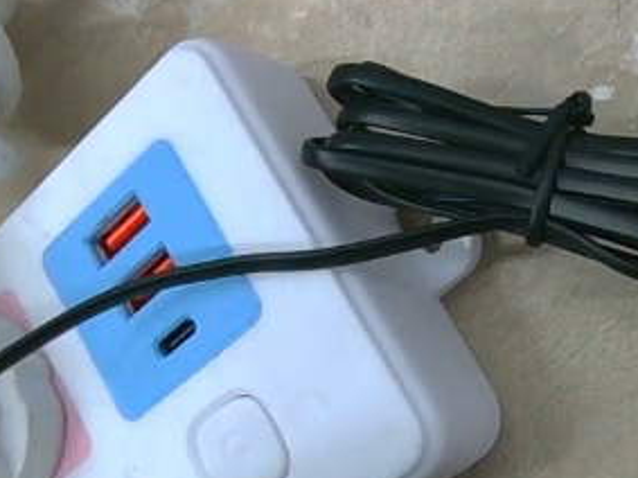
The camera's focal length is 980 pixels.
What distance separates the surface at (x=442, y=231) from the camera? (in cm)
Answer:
14.0 centimeters.
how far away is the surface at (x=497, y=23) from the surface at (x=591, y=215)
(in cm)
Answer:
4.4 centimeters.
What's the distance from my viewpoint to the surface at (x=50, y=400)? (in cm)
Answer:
16.3 centimeters.
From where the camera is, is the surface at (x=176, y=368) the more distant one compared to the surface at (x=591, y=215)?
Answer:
Yes.
